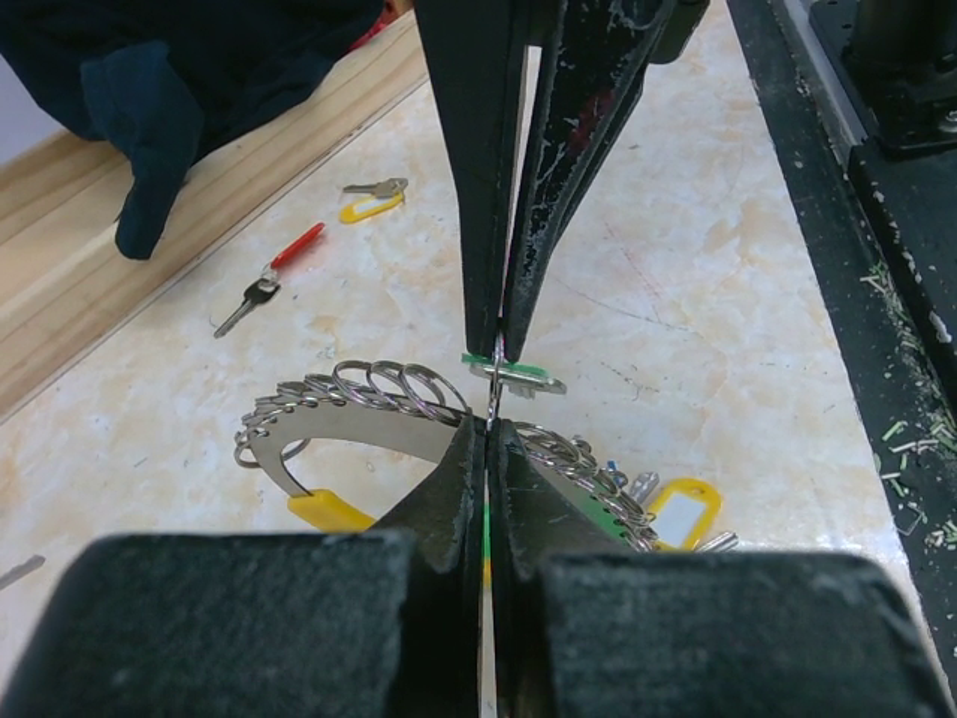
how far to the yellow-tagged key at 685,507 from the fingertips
12.6 cm
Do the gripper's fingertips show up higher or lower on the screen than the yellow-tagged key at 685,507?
higher
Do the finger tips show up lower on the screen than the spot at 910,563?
no
